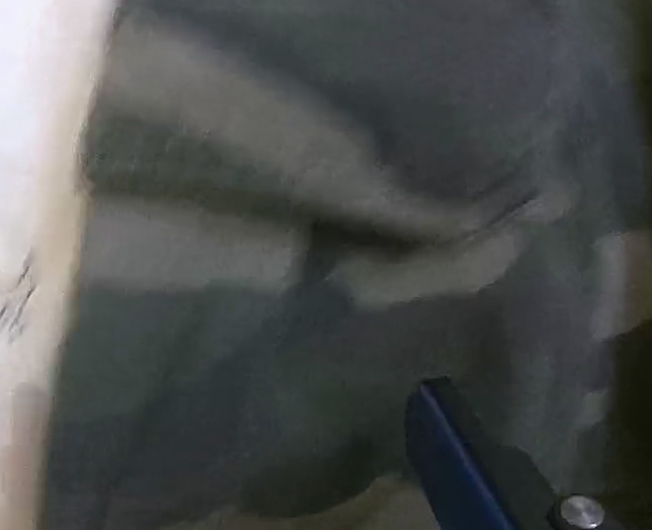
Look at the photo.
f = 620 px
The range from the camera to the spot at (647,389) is 14.5 cm.
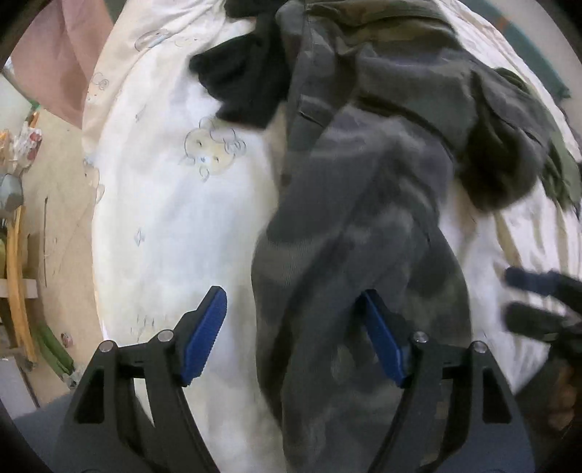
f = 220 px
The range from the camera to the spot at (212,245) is 17.2 cm.
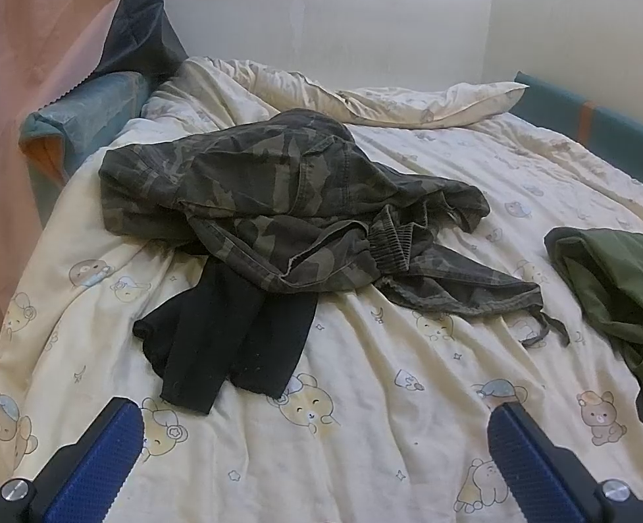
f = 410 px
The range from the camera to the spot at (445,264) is 50.4 cm.
